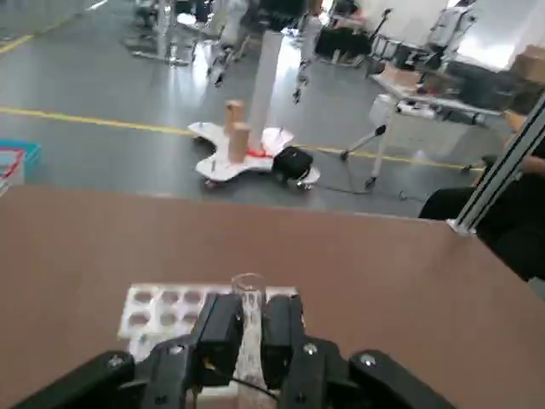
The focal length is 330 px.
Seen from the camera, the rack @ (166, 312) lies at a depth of 40 centimetres.
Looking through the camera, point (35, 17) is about 382 centimetres away.
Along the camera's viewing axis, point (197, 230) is 66 centimetres out.
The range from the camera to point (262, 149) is 241 centimetres.
